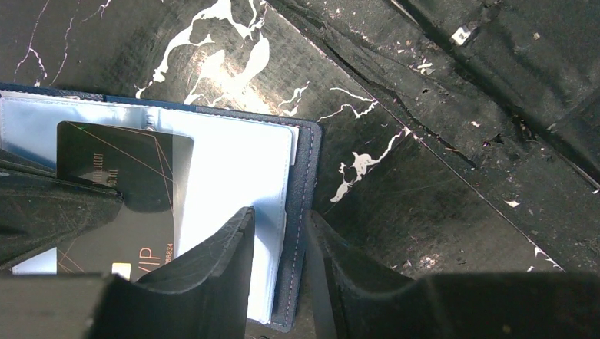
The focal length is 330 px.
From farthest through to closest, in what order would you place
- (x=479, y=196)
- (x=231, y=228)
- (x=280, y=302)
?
(x=280, y=302) → (x=479, y=196) → (x=231, y=228)

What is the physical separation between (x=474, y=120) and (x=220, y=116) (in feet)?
0.36

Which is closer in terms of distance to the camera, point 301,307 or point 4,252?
point 4,252

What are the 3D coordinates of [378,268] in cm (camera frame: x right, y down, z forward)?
(1.9, 2.4, 8.1)

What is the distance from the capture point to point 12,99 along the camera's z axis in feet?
0.50

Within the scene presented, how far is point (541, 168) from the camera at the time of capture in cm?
14.1

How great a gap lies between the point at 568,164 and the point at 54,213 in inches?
8.35

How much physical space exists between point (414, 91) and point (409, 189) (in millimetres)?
41

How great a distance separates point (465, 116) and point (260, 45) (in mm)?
91

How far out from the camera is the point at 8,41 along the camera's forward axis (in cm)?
16.0

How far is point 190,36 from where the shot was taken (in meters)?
0.14

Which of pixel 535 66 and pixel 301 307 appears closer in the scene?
pixel 535 66

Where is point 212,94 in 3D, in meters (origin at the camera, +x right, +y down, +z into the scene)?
(-0.040, -0.034, 0.149)

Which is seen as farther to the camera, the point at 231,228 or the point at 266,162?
the point at 266,162

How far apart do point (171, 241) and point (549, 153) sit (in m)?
0.17

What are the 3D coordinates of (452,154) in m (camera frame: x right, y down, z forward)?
(0.065, -0.006, 0.146)

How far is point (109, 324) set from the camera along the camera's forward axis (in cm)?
3.3

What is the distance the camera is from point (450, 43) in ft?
0.44

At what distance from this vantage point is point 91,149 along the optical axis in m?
0.15

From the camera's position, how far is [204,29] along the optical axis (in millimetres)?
144

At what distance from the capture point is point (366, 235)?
15.1 centimetres

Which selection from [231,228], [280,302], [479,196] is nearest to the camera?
[231,228]

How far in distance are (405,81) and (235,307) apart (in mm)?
110
